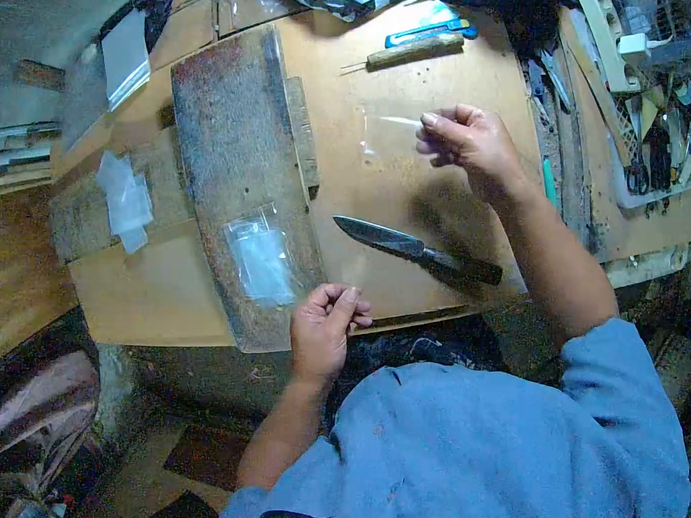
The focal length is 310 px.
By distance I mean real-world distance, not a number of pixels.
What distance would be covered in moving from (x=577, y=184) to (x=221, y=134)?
543 mm

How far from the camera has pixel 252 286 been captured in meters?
0.437

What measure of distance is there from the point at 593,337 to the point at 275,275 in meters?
0.413

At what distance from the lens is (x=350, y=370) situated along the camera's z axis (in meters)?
0.471

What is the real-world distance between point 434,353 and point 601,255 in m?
0.336

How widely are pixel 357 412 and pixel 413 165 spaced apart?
12.83 inches

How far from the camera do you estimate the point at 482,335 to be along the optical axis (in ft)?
1.320

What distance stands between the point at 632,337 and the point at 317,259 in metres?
0.416

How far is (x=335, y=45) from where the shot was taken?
0.385 metres

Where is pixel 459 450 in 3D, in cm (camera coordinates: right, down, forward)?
(9.3, 16.3, 21.2)

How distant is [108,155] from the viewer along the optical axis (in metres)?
0.437

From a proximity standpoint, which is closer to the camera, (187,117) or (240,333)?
(187,117)

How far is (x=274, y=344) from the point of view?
0.474m

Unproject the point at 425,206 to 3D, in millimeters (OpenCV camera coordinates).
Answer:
(111, -73, 418)

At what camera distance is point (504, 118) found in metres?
0.375

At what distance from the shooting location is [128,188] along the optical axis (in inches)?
17.04

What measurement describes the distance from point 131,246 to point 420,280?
0.508 metres

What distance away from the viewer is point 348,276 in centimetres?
46.6

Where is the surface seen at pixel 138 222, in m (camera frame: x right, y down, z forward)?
(-0.363, -0.060, 0.451)
